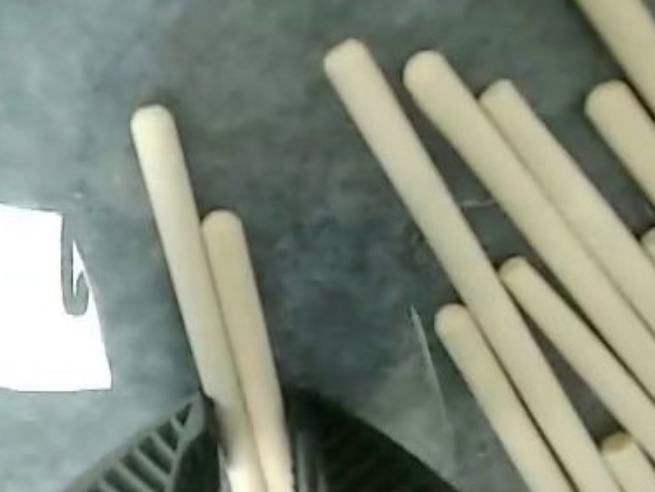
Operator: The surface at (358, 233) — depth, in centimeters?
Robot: 10.7 centimeters
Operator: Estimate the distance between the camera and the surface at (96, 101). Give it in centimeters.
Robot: 9.8 centimeters
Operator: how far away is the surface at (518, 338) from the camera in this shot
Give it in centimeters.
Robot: 11.0 centimeters
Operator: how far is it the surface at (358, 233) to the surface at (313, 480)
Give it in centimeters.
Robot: 3.6 centimeters
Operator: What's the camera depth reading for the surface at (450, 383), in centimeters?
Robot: 11.7 centimeters
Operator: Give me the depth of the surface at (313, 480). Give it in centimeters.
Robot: 11.1 centimeters
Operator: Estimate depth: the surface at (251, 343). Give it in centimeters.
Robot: 11.2 centimeters
